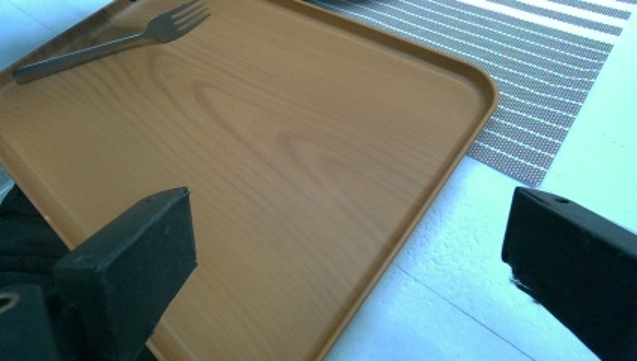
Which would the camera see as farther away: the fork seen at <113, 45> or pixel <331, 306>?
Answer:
the fork seen at <113, 45>
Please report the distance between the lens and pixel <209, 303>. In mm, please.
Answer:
about 179 mm
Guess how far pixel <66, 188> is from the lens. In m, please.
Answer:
about 0.234 m
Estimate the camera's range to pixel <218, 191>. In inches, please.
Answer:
about 8.5 in
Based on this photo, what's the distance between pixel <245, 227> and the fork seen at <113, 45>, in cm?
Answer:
about 25.1 cm
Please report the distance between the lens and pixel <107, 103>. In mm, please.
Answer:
about 274 mm
